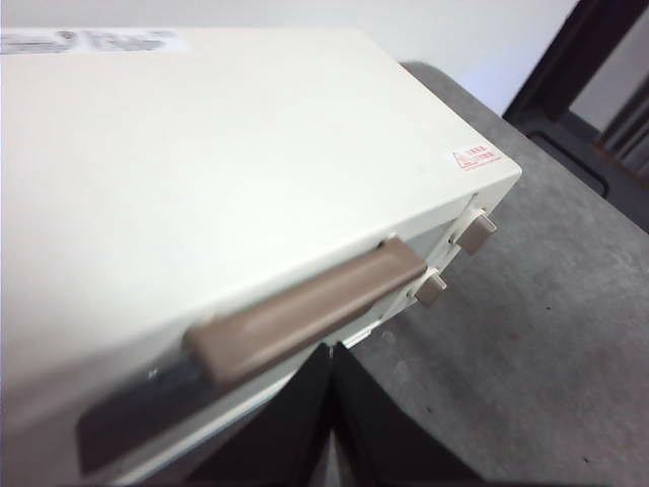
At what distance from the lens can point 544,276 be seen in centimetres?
63.0

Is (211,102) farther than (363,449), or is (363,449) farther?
(211,102)

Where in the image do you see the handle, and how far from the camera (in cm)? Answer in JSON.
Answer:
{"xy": [303, 317], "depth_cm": 20.9}

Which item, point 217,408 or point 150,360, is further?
point 217,408

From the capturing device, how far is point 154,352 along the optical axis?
0.187 meters

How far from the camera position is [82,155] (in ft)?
0.701

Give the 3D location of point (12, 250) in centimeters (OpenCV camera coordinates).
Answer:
(-11.8, 0.2, 17.1)

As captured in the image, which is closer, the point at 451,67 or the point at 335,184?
the point at 335,184

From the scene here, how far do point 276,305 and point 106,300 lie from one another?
69 mm

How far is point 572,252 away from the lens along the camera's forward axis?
69.8cm

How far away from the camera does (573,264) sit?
26.57 inches

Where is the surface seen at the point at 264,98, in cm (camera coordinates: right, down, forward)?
(-4.4, -9.4, 29.9)

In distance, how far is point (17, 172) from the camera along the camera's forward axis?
195 mm

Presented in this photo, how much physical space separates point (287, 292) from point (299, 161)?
87mm

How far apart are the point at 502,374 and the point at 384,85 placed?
1.047 ft

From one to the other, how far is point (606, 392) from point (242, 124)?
49.9 cm

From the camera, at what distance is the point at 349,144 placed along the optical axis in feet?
0.973

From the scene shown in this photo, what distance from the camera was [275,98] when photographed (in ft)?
0.997
